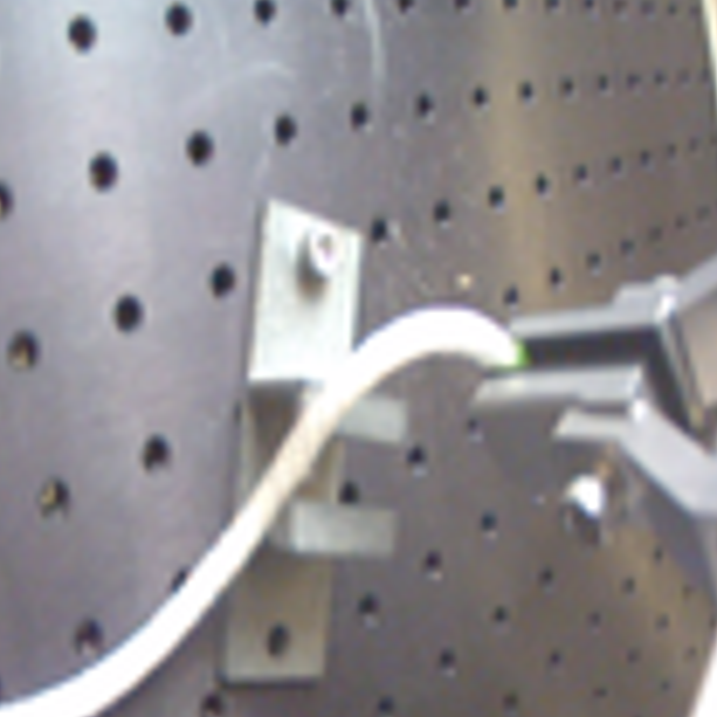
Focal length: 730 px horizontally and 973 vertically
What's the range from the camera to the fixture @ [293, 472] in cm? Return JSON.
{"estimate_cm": 15.1}

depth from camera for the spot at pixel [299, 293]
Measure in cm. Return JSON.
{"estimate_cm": 18.4}

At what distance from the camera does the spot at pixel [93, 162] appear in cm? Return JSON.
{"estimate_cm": 15.9}

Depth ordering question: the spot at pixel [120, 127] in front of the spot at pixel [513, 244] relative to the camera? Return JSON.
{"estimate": true}

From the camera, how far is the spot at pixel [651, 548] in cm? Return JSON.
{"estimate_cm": 28.9}

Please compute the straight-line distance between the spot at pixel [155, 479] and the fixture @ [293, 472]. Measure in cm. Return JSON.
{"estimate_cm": 3.5}

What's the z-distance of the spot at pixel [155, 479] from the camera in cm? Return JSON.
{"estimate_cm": 16.3}

